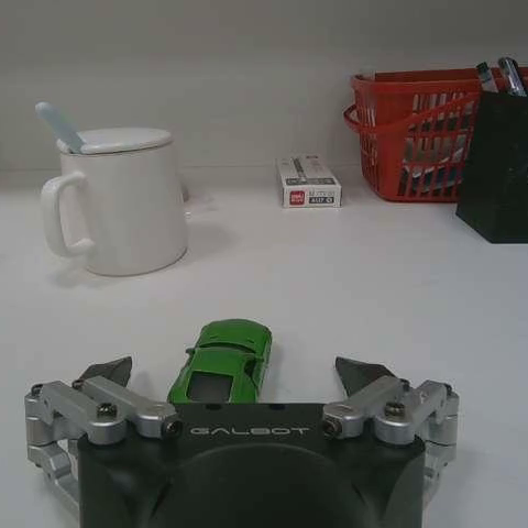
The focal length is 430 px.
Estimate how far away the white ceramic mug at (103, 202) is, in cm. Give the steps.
Physical size ~ 9.9 cm
Edge pixels: (43, 208), (180, 196)
Size in the image = sqrt((180 - 43)**2 + (208 - 196)**2) = 138 px
Distance from the camera = focal length * physical size / size in the image = 430 * 9.9 / 138 = 30.8 cm
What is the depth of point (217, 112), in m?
0.59
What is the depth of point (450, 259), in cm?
32.0
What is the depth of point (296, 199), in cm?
43.9
